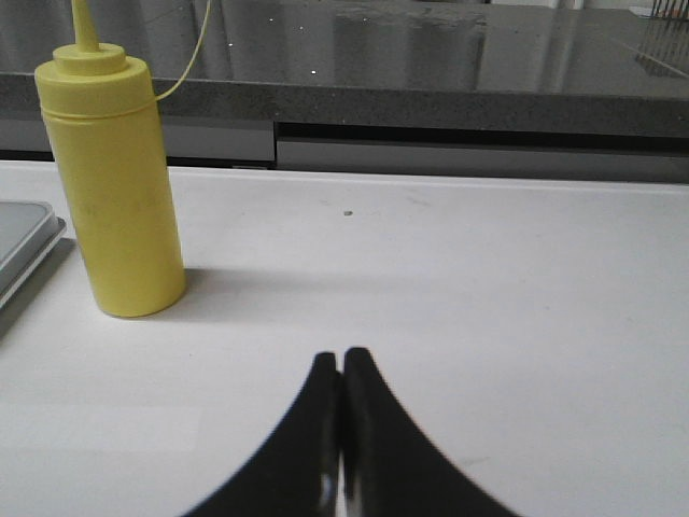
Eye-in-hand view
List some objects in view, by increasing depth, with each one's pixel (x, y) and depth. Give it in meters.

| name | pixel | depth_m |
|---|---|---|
| yellow squeeze bottle | [99, 105] | 0.286 |
| gray metal tray | [28, 229] | 0.394 |

